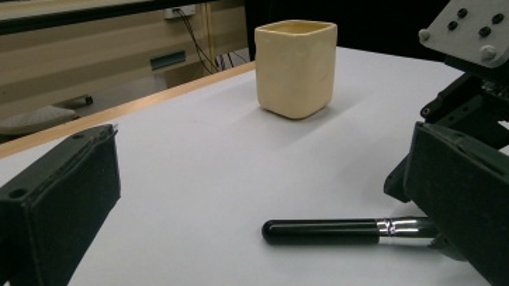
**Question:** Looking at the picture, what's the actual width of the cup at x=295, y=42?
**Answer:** 9.8 cm

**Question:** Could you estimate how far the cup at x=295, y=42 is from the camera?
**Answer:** 34.4 cm

